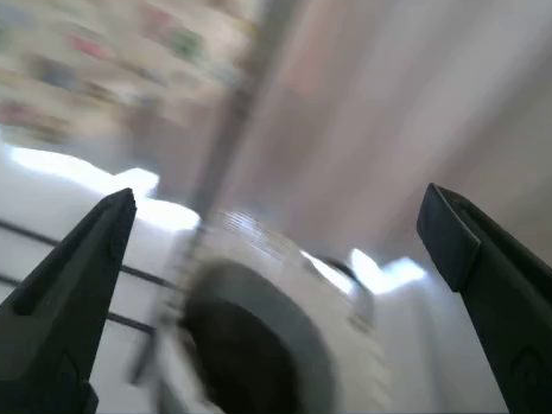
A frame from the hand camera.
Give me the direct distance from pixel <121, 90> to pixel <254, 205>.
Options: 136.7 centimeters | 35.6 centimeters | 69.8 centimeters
69.8 centimeters

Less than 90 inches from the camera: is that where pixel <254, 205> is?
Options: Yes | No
Yes

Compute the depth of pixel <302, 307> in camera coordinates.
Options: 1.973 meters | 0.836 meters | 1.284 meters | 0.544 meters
0.836 meters

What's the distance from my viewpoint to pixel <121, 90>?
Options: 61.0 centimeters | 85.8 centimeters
61.0 centimeters

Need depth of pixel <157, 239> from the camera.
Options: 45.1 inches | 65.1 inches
45.1 inches

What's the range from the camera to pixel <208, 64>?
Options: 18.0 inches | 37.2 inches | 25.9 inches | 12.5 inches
25.9 inches

